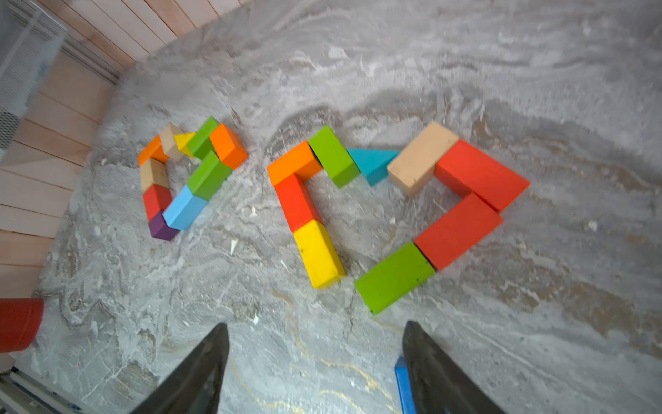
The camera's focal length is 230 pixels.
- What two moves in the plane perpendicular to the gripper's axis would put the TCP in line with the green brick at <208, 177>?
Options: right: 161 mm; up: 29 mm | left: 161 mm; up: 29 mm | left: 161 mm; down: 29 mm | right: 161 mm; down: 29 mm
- left: 161 mm; down: 29 mm
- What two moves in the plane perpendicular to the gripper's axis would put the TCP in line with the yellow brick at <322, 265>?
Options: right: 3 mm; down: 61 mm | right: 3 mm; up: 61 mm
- right: 3 mm; down: 61 mm
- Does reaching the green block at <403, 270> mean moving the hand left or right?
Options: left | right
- right
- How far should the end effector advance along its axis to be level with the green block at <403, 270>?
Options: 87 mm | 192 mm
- 87 mm
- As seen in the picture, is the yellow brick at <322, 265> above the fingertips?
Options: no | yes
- yes
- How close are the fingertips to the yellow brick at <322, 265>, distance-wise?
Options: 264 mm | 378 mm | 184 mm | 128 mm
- 128 mm
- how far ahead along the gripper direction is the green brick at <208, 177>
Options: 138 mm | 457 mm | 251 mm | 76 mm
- 251 mm
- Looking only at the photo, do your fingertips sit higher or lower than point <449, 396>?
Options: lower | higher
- higher
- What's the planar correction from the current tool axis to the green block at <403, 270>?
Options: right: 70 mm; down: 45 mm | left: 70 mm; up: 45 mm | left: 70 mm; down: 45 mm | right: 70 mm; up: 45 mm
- right: 70 mm; down: 45 mm
